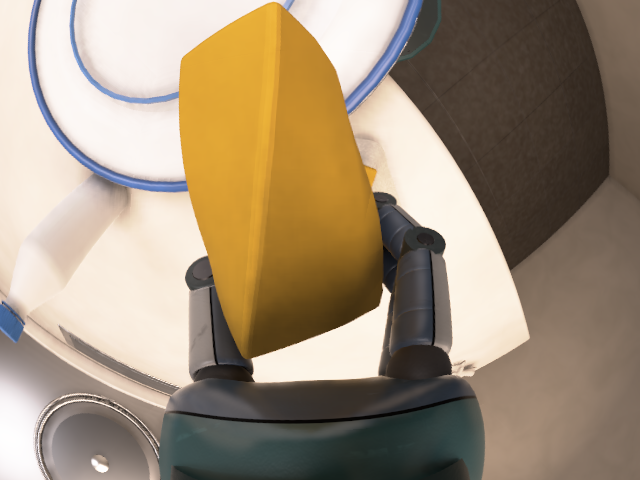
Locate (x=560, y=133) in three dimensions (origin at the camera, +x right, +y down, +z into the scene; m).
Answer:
(1.627, -0.720, 0.941)

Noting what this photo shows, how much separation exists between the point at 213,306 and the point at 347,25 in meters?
0.210

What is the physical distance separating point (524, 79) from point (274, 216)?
5.271ft

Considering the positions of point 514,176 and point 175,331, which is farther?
point 514,176

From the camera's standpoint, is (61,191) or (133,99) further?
(61,191)

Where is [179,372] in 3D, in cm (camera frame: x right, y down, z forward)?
(-48.1, 45.4, 64.8)

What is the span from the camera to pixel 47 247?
0.114 metres

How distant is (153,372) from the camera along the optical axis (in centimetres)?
68.9

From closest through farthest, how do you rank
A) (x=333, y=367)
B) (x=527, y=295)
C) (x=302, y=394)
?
(x=302, y=394) < (x=333, y=367) < (x=527, y=295)

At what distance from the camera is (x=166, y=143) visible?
0.626 ft

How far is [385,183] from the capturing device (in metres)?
0.244

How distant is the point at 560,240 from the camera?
1.452 m

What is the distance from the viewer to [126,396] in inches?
34.15

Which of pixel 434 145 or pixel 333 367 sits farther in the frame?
pixel 333 367

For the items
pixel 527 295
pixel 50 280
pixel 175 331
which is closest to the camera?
pixel 50 280

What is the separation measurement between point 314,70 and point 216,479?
0.078m

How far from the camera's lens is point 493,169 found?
45.40 inches

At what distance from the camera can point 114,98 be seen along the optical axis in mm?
143

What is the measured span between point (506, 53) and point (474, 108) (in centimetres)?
39.7

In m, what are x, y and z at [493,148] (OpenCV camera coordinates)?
(0.989, -0.521, 1.067)

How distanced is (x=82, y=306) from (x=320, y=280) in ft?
2.439

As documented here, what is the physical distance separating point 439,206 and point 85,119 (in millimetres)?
433

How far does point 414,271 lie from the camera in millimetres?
65
